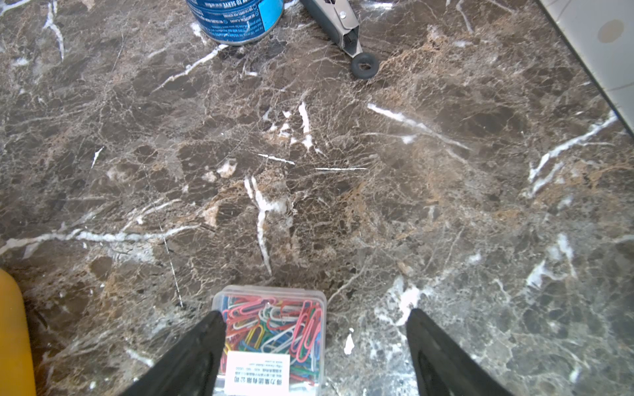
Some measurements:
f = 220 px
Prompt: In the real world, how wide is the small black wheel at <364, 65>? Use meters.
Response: 0.023 m

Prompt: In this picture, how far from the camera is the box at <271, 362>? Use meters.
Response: 0.123 m

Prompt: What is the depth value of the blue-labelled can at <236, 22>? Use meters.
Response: 0.182 m

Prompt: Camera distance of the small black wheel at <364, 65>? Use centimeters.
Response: 18.8 cm

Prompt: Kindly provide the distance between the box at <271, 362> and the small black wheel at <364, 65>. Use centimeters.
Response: 21.1 cm

